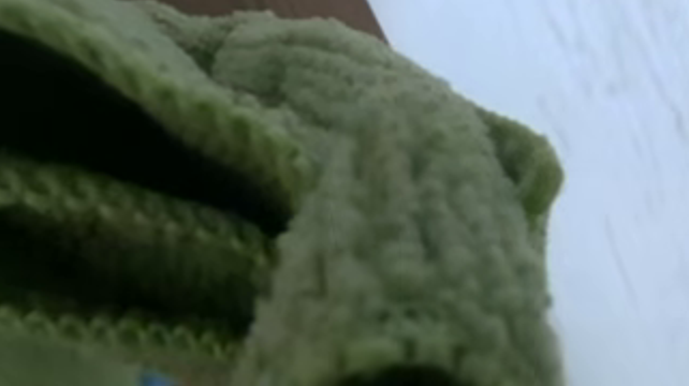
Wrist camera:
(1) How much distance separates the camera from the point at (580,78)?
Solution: 32.3 centimeters
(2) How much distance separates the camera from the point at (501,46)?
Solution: 33.4 centimeters
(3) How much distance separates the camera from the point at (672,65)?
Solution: 29.6 centimeters
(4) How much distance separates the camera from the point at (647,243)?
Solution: 36.1 centimeters
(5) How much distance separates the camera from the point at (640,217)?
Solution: 35.4 centimeters
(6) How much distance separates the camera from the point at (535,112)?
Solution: 34.7 centimeters
